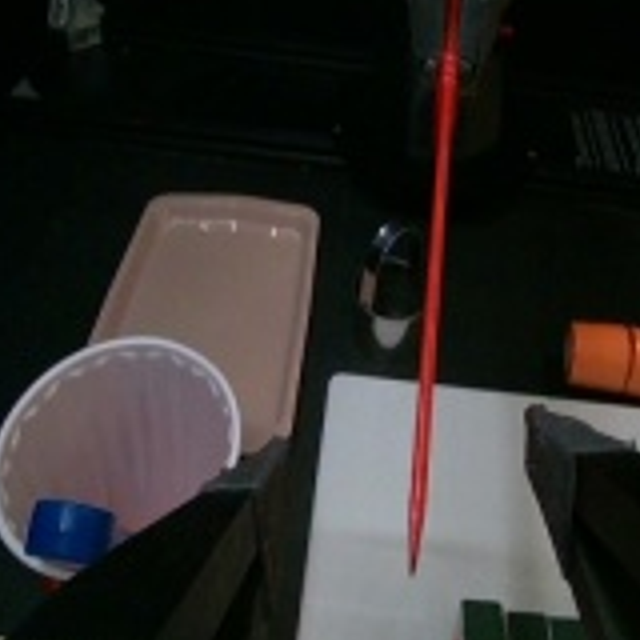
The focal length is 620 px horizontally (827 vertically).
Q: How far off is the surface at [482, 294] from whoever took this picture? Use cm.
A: About 55.2 cm.
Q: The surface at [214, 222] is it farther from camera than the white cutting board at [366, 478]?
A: Yes.
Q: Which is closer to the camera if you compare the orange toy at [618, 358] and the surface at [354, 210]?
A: The orange toy at [618, 358].
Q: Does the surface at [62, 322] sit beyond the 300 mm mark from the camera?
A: Yes.
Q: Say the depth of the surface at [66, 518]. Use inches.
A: About 8.0 in.
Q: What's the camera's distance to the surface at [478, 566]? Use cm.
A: About 38.5 cm.
